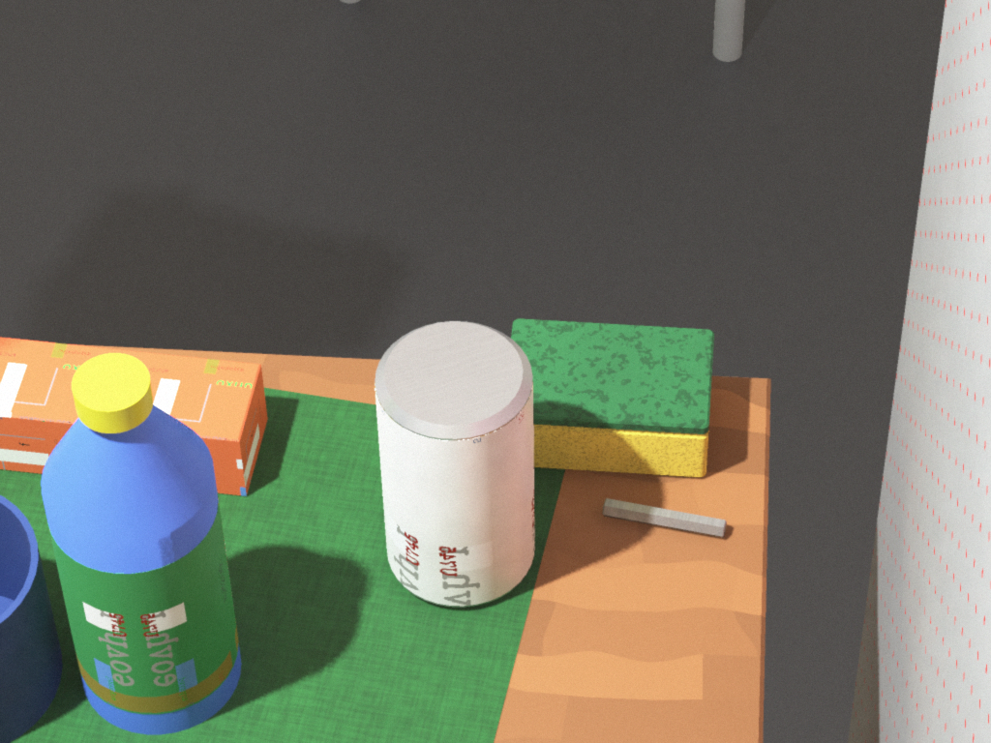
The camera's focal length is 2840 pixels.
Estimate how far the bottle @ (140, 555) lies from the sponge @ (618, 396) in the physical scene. 0.9 feet
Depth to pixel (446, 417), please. 3.8 feet
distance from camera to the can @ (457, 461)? 3.9 feet
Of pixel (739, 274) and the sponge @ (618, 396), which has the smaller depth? the sponge @ (618, 396)
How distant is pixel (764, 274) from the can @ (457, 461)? 4.6 feet
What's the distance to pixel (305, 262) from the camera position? 8.5 feet
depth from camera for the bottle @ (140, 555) 3.7 feet
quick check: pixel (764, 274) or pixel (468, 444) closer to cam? pixel (468, 444)
